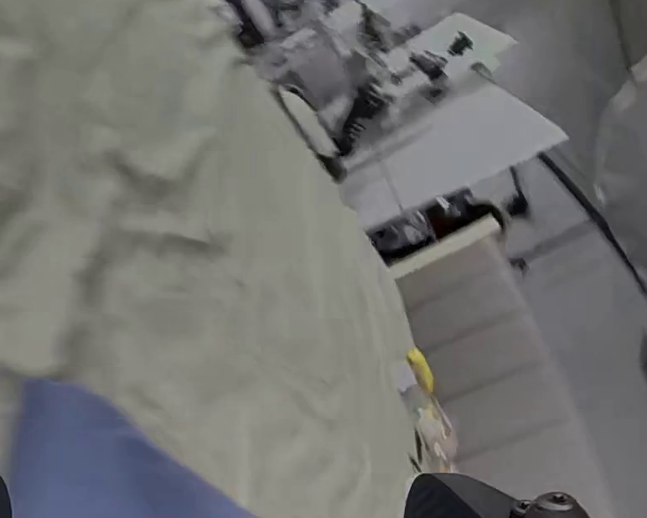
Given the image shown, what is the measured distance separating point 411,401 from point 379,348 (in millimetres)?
200

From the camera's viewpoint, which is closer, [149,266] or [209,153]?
[149,266]

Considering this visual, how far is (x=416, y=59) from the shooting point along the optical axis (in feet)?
9.472

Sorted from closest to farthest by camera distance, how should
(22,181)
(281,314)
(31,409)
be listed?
(31,409)
(22,181)
(281,314)

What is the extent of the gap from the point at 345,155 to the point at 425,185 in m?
0.582

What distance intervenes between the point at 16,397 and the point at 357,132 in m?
3.163

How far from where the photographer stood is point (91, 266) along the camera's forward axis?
234mm

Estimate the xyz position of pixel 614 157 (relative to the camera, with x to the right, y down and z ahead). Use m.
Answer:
(0.969, -0.318, 1.389)

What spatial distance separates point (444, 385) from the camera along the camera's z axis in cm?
119.0

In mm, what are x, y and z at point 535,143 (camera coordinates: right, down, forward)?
(1413, -731, 2926)

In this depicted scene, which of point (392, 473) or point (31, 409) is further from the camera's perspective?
point (392, 473)

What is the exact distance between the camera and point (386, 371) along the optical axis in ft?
2.869

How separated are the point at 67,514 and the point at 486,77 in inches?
180.51

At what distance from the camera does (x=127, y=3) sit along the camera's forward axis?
0.466 meters

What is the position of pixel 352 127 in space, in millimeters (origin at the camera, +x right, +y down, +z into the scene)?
(213, -872, 3145)

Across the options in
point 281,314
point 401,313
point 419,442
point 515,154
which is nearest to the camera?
point 281,314

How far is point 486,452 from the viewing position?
3.373 feet

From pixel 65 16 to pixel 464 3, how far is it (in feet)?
20.975

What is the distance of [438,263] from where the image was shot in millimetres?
1468

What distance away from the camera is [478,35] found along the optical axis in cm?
406.1

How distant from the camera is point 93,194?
262mm

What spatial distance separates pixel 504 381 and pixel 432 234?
334.0cm
